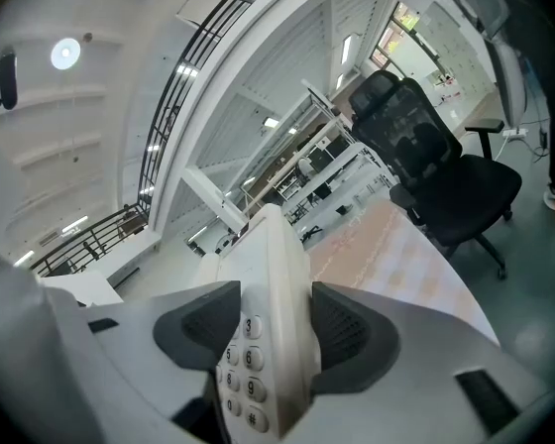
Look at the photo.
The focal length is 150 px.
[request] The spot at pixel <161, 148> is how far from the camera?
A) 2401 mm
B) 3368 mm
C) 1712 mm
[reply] A) 2401 mm
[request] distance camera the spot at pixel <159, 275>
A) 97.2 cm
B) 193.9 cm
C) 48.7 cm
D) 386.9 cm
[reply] D) 386.9 cm
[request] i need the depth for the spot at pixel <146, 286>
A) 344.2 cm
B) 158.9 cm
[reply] A) 344.2 cm
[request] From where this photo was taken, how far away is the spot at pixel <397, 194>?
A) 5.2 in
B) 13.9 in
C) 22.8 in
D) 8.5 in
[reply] C) 22.8 in
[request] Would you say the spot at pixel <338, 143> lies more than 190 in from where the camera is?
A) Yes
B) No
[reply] B) No
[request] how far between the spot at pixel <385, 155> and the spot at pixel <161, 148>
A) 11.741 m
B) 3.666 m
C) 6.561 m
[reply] B) 3.666 m
